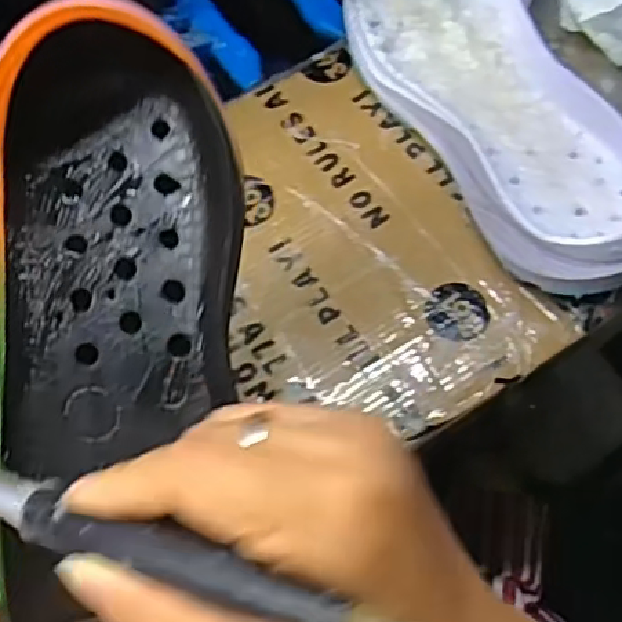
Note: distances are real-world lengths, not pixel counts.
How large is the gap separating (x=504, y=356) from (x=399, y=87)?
0.530 feet

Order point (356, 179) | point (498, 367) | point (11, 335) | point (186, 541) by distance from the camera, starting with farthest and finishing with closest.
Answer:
point (356, 179) > point (498, 367) > point (11, 335) > point (186, 541)

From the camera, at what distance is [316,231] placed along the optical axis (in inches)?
17.71

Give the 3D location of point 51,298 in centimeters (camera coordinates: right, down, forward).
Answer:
(-9.0, -0.4, 28.3)

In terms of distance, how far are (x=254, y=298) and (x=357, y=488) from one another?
0.880 ft

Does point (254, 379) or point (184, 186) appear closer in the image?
point (184, 186)

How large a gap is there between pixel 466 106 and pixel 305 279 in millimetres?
133

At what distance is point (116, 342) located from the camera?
0.932 ft

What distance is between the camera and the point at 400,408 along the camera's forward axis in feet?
1.336

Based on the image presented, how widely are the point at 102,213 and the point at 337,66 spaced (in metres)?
0.258

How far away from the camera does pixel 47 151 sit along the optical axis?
0.284 metres

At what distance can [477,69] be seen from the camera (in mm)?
469

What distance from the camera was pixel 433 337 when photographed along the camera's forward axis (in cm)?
42.1

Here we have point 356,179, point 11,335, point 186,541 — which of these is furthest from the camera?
point 356,179

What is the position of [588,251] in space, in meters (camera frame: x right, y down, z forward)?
(0.132, -0.028, 0.385)

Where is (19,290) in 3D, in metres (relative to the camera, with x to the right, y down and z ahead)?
(-0.101, -0.007, 0.281)

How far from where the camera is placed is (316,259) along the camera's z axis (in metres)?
0.443

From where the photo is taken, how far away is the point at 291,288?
436mm

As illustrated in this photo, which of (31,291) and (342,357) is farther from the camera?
(342,357)

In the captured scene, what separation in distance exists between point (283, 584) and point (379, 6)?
0.393 meters

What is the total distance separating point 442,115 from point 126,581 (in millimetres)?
322

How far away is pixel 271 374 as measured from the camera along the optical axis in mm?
417
